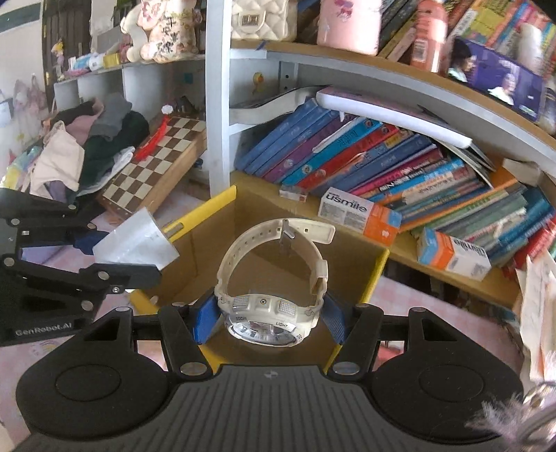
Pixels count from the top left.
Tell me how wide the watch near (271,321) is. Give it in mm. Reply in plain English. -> My estimate is 58 millimetres.
